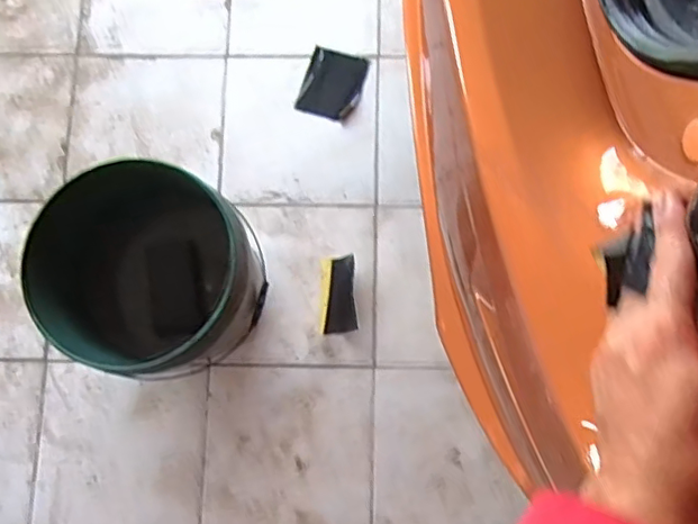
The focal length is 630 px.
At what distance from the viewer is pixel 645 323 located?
34.7cm

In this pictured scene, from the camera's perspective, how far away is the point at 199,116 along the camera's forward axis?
1.238 metres

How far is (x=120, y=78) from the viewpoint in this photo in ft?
4.113

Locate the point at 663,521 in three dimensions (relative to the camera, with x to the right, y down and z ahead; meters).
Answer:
(0.161, 0.132, 0.316)

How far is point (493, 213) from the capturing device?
50.5 centimetres

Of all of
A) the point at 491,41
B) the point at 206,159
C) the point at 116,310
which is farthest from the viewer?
the point at 206,159

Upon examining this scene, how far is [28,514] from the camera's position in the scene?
1.137m

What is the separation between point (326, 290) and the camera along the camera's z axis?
114.7 cm

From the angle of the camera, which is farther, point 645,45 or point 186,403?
point 186,403

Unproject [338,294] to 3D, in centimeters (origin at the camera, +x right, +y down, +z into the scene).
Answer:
(-1.8, 5.8, 114.2)

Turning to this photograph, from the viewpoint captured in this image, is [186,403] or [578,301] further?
[186,403]

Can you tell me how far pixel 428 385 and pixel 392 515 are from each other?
0.232 m

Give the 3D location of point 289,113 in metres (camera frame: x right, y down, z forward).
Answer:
(-0.115, -0.288, 1.221)

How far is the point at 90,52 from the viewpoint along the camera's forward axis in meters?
1.265

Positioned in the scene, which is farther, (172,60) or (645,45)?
(172,60)

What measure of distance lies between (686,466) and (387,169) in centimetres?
92.9

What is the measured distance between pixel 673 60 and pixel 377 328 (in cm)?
80.1

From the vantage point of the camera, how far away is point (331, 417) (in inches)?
44.39

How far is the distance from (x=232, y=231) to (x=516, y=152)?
48.1 cm

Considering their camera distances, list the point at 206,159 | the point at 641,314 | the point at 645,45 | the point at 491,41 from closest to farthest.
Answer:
the point at 641,314 → the point at 645,45 → the point at 491,41 → the point at 206,159

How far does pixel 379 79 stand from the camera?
1.229 m

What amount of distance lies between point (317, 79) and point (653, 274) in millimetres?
970

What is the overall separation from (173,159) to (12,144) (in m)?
0.320
